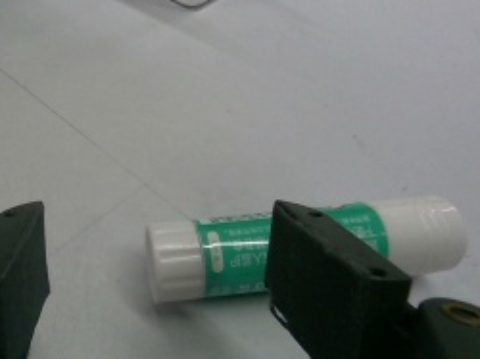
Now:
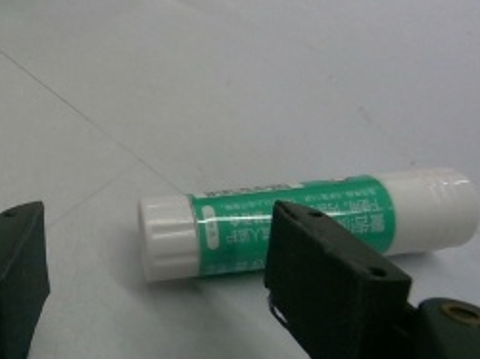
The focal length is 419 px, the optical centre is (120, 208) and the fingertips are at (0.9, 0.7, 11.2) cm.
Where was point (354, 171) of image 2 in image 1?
[349, 198]
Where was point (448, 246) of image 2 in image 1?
[438, 270]
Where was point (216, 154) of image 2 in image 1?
[218, 179]
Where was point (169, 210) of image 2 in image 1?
[176, 235]
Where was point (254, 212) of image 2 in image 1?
[256, 237]
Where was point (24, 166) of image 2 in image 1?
[34, 189]
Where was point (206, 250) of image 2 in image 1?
[211, 273]
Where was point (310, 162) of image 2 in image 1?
[308, 189]
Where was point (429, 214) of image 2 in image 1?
[419, 239]
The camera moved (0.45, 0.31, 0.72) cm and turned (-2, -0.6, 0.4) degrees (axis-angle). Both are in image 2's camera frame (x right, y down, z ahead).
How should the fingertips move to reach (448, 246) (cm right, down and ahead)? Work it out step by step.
Same point in image 1: (438, 270)
Lens distortion: small
With the camera's turn undone = (438, 270) rotated by (2, 0.6, -0.4) degrees = (444, 253)
Shift in y = 253 - 246 = 7 px, too small to triangulate
Depth ≈ 12.5 cm
Right of the camera = (x - centre x) * depth / focal length = (448 - 120) * 12.5 / 419 = 9.8 cm
Down from the camera = (y - centre y) * depth / focal length = (246 - 208) * 12.5 / 419 = 1.1 cm
From the fingertips = (right, down, depth) - fingertips = (9.8, 1.1, 12.5) - (0.9, 0.7, 11.2) = (8.9, 0.4, 1.3) cm
Between the fingers? no
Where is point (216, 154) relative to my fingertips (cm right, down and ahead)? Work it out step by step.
Same point in image 1: (218, 179)
Lens distortion: small
With the camera's turn undone = (218, 179) rotated by (2, 0.6, -0.4) degrees = (223, 163)
Shift in y = 163 - 154 = 9 px, too small to triangulate
Depth ≈ 16.4 cm
Right of the camera = (x - centre x) * depth / focal length = (216 - 120) * 16.4 / 419 = 3.8 cm
Down from the camera = (y - centre y) * depth / focal length = (154 - 208) * 16.4 / 419 = -2.1 cm
From the fingertips = (right, down, depth) - fingertips = (3.8, -2.1, 16.4) - (0.9, 0.7, 11.2) = (2.9, -2.8, 5.2) cm
Between the fingers? no
